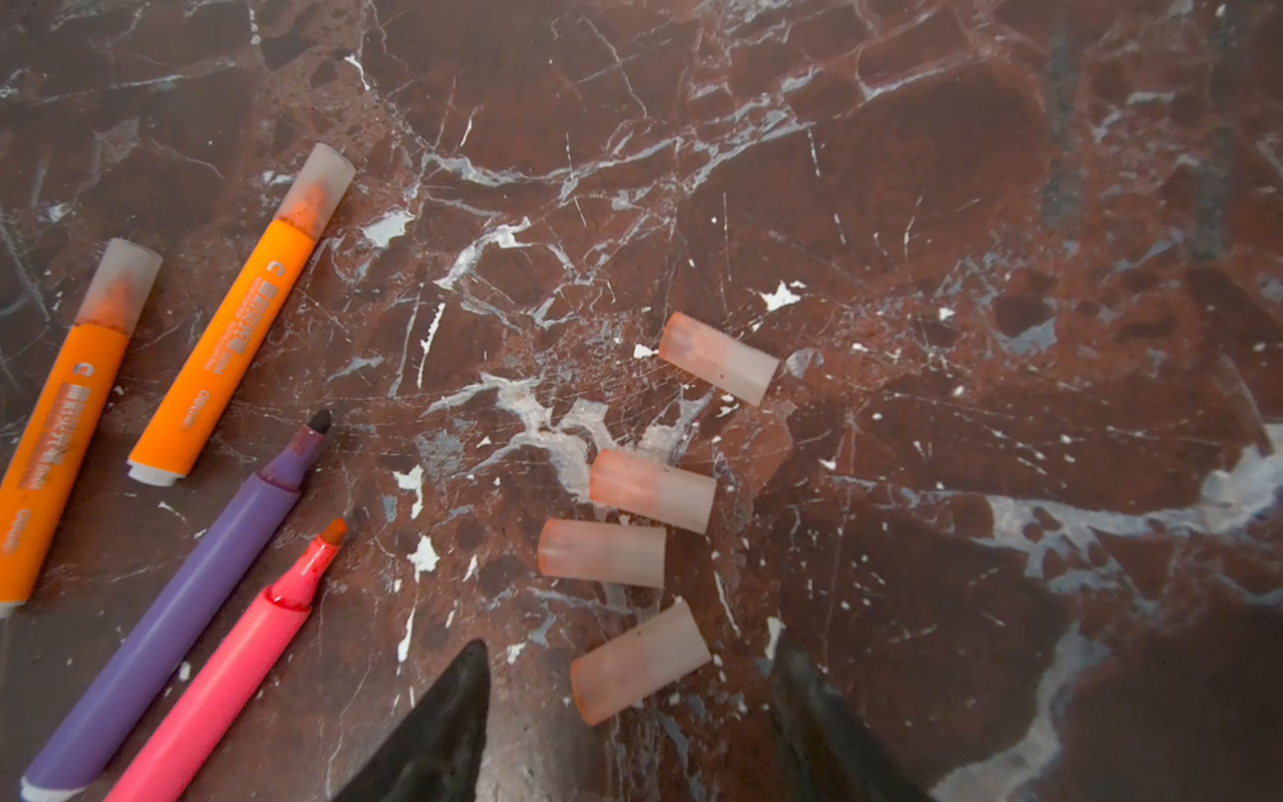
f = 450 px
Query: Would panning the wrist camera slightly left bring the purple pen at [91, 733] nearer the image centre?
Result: yes
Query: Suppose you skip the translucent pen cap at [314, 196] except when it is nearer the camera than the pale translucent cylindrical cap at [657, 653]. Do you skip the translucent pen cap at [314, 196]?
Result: yes
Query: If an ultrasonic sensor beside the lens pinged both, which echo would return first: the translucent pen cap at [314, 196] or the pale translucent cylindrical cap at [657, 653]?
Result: the pale translucent cylindrical cap
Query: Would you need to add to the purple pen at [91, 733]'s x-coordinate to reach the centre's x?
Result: yes
